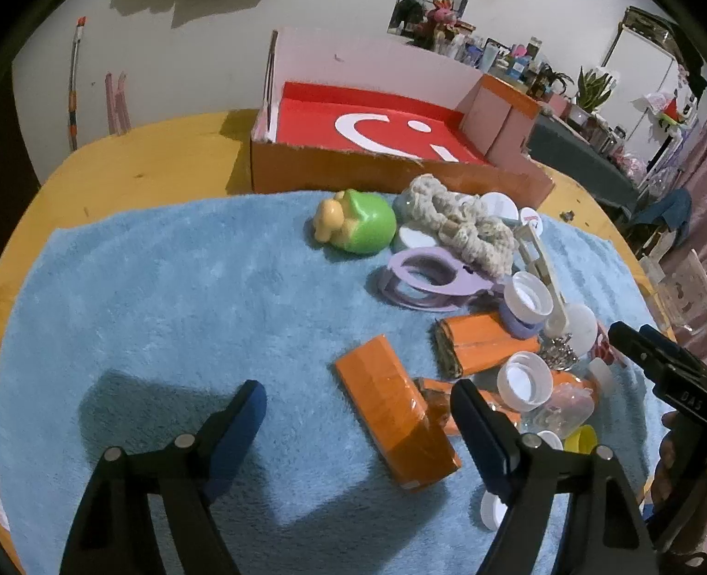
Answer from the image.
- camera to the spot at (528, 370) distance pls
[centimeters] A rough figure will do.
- 13 centimeters
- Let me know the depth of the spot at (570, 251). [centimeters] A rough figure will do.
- 24 centimeters
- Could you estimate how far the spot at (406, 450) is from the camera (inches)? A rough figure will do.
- 4 inches
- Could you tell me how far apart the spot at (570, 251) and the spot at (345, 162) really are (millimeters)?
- 254 millimeters
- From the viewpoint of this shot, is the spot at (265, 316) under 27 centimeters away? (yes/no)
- Yes
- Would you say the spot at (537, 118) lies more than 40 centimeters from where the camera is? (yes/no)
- No
